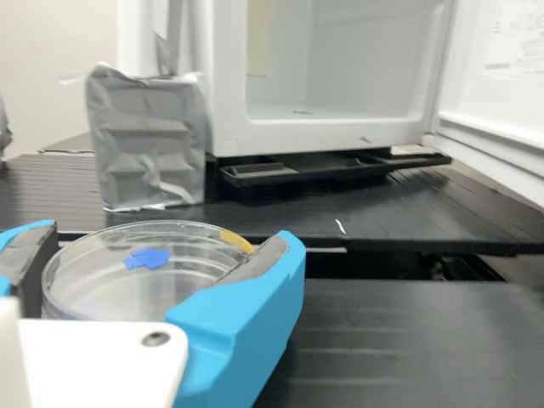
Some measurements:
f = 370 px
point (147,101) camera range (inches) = 12.3
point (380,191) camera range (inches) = 16.3
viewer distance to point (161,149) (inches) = 13.0
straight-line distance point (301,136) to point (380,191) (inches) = 4.3
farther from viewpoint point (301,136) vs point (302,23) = point (302,23)
